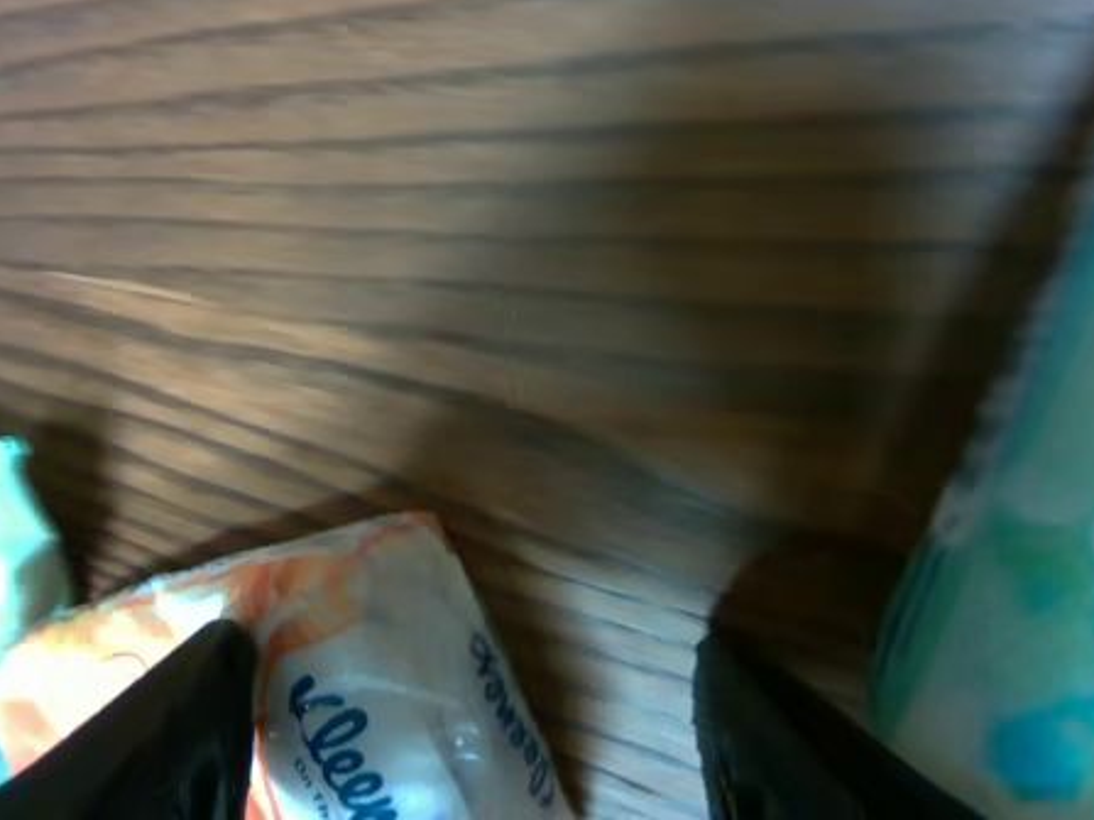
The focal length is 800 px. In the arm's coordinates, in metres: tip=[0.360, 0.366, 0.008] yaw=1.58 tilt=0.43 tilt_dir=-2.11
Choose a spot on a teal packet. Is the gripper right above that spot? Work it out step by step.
Teal packet: pixel (1082, 662)
Going straight down, the gripper lands at: (495, 667)
Offset right in the picture ≈ 0.053 m
Offset up in the picture ≈ 0.020 m
Picture right, in the arm's axes = (cos(yaw), sin(yaw)) = (cos(1.58), sin(1.58)) = (-0.009, 1.000)
Picture up, in the arm's axes = (-sin(yaw), cos(yaw)) = (-1.000, -0.009)
Move = offset right · picture right + offset up · picture up = 0.053 · (-0.009, 1.000) + 0.020 · (-1.000, -0.009) = (-0.020, 0.053) m
New position = tip + move = (0.360, 0.366) + (-0.020, 0.053) = (0.340, 0.419) m
Distance to move = √((-0.020)² + 0.053²) = 0.057 m
Lined up (within 0.02 m)? 0.057 ≥ 0.02, so no
